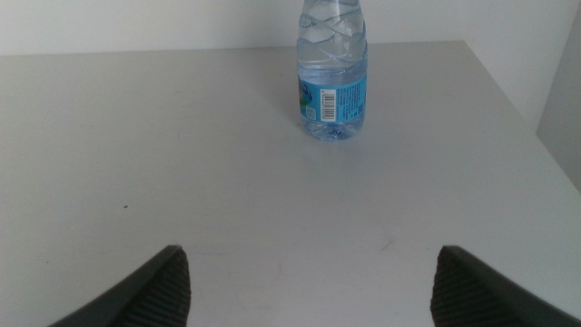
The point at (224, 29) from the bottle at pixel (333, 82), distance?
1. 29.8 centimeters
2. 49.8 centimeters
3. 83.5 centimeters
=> 1.
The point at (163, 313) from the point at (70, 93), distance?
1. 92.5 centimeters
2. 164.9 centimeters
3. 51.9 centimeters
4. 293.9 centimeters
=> 3.
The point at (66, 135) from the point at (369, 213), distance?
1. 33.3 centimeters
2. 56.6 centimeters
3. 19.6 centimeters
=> 1.
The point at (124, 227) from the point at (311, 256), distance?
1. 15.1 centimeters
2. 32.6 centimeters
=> 1.
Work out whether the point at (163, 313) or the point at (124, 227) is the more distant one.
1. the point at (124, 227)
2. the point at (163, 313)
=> 1.
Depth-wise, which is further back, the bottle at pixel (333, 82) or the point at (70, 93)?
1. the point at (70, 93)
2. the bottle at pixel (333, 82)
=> 1.
